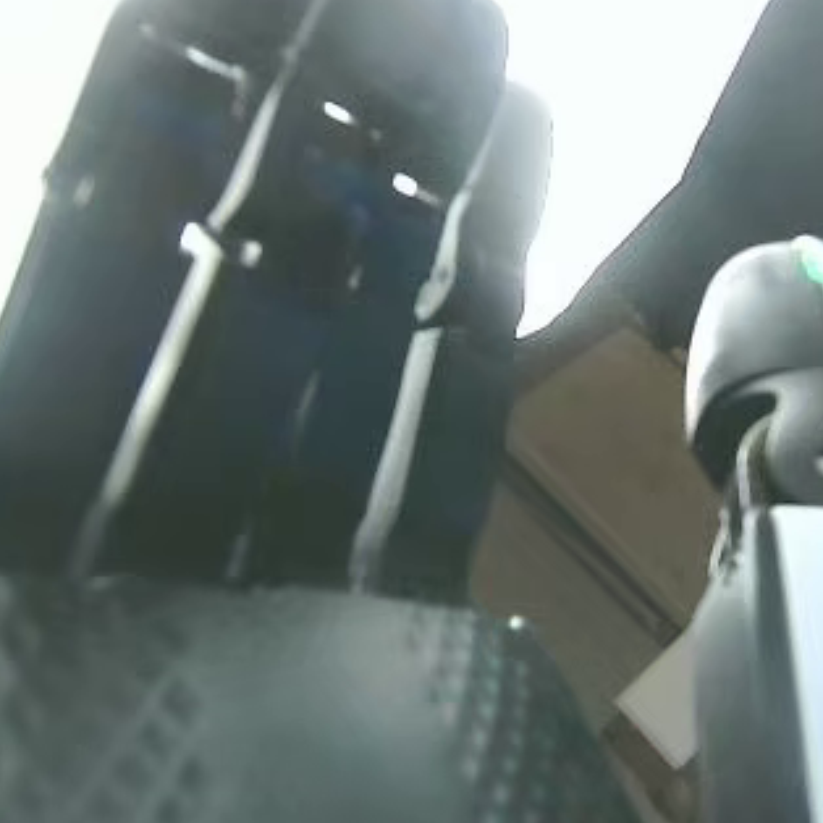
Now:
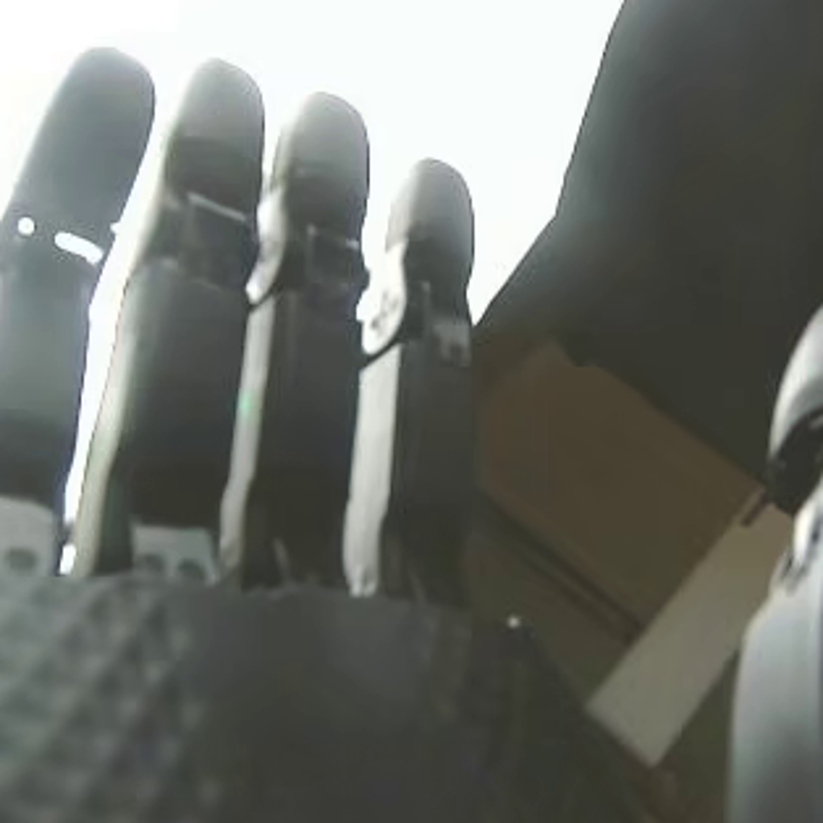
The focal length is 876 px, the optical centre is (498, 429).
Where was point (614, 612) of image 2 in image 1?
[651, 612]
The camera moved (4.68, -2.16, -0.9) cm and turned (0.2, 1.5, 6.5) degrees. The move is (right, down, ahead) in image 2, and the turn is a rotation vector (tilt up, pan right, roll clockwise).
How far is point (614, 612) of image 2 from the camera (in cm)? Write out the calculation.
Same point in image 1: (651, 612)
Lens distortion: small
With the camera's turn undone = (651, 612) rotated by (-0.2, -1.5, -6.5) degrees = (647, 597)
Disparity in x = 647 − 614 = 33 px
Pixels from centre = 647 − 498 = 149 px
Depth = (focal length × move right − pixels from centre × move ahead) ÷ disparity = (876 × 4.68 − 149 × (-0.9)) ÷ 33 = (4099.68 − (-134.1)) ÷ 33 = 4233.78 ÷ 33 = 128.3 cm
